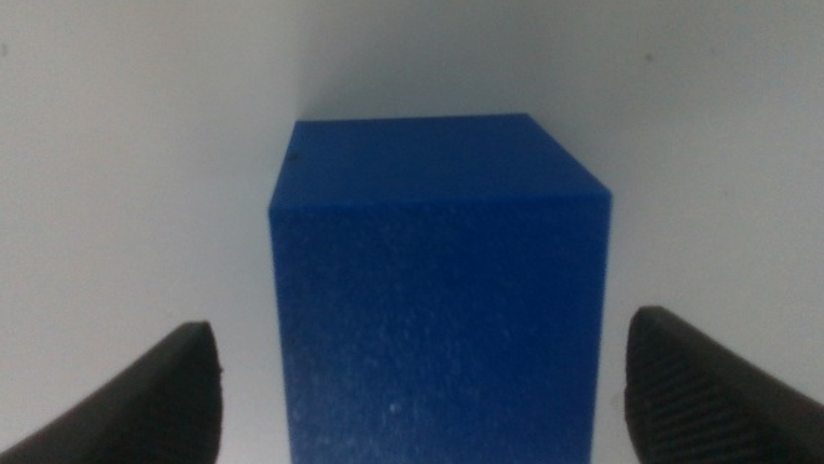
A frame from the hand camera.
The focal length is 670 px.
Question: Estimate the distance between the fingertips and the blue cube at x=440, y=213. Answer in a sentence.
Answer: Measured from the fingertips, the blue cube at x=440, y=213 is 3.0 cm away.

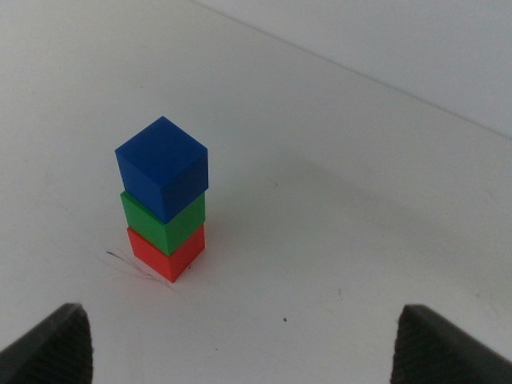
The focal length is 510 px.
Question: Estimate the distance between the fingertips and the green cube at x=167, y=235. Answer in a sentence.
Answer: Measured from the fingertips, the green cube at x=167, y=235 is 29.9 cm away.

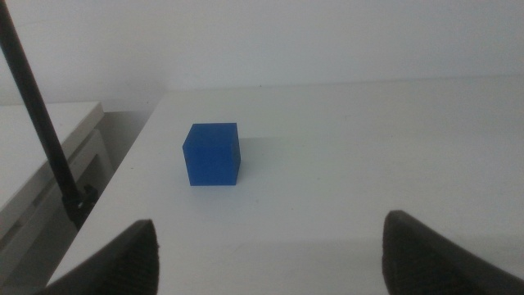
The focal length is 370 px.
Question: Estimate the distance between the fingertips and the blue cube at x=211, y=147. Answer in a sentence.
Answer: Measured from the fingertips, the blue cube at x=211, y=147 is 25.0 cm away.

